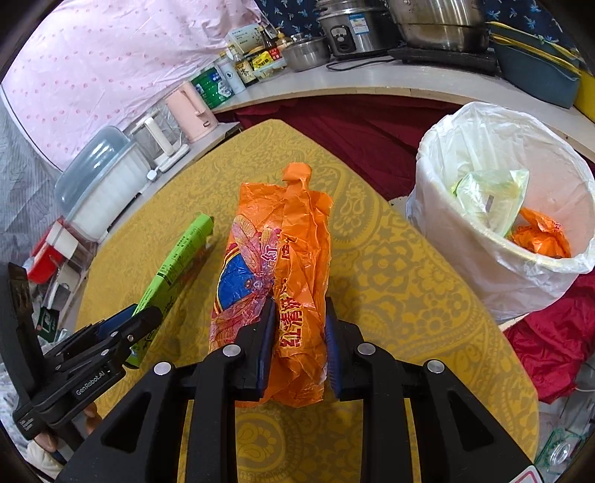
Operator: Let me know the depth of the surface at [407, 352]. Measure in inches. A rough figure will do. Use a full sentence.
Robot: Judging by eye, the surface at [407, 352] is 5 inches from the camera.
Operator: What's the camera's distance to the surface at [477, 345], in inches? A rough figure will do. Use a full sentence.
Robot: The surface at [477, 345] lies at roughly 4 inches from the camera.
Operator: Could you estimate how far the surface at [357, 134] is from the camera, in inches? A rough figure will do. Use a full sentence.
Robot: From the lens, the surface at [357, 134] is about 23 inches away.
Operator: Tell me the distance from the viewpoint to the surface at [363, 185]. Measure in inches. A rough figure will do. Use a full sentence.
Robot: The z-distance from the camera to the surface at [363, 185] is 9 inches.
